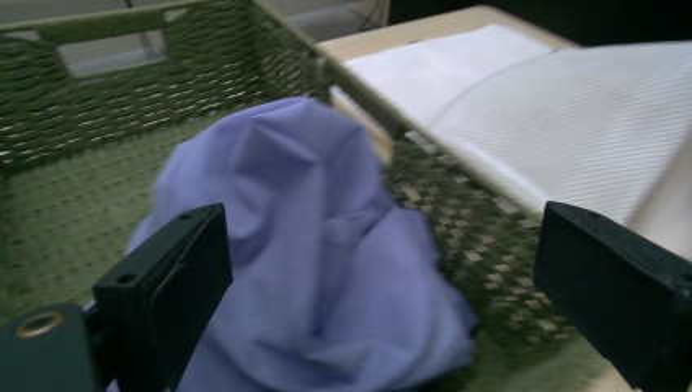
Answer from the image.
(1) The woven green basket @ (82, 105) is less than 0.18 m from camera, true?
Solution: No.
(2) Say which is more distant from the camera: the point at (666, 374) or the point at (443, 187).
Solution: point at (443, 187)
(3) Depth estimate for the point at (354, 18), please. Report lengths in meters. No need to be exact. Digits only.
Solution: 1.86
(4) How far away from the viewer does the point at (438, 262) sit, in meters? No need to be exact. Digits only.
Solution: 0.24
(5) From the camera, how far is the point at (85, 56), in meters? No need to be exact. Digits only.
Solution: 1.18
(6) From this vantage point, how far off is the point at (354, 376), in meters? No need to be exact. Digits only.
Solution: 0.17
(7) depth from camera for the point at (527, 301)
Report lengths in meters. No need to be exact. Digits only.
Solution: 0.20
